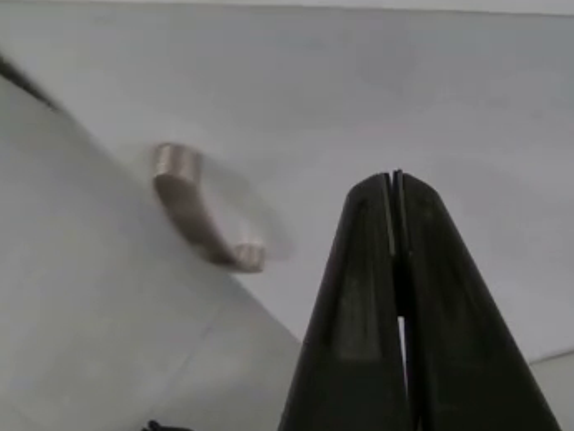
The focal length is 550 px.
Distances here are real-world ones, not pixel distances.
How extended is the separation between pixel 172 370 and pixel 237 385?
4.63 inches

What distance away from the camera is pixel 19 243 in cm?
108.6

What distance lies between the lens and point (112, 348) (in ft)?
3.267

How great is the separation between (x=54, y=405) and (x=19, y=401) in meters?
0.064

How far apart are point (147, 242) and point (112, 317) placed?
0.477 feet

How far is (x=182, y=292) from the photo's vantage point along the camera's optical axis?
100.2 cm

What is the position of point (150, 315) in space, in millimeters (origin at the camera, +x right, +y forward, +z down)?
(-237, 1001, 178)

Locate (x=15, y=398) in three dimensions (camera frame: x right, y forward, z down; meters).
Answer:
(-0.465, 1.000, 0.319)

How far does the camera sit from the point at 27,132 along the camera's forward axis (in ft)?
3.784

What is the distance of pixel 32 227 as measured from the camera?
1.090 metres

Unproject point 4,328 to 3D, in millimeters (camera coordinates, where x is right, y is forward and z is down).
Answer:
(-504, 1044, 205)

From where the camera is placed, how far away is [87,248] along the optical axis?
1.057 m

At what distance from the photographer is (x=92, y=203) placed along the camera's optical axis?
1.080 meters

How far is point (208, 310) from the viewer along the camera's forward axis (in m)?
0.986

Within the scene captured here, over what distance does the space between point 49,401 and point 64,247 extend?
27.4cm

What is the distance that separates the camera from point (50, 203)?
3.597 feet

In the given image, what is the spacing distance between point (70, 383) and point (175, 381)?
0.610 ft
